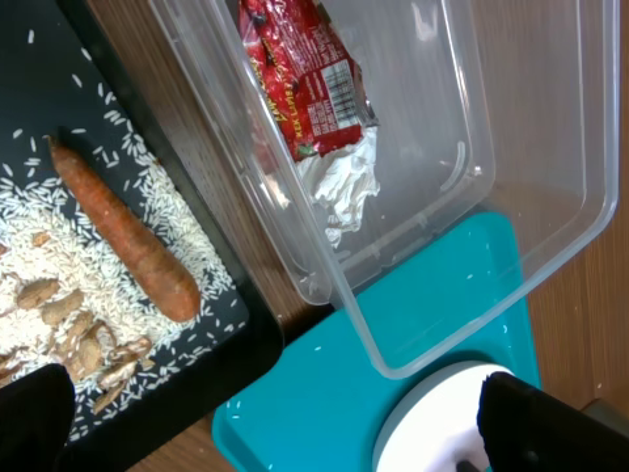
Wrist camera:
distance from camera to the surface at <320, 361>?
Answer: 0.352 meters
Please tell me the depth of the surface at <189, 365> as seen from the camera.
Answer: 0.296 meters
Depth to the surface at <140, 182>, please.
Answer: 0.238 meters
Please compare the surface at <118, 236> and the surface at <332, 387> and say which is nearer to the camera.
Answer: The surface at <118, 236>
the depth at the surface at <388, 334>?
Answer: 0.379 meters
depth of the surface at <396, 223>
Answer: 0.337 meters
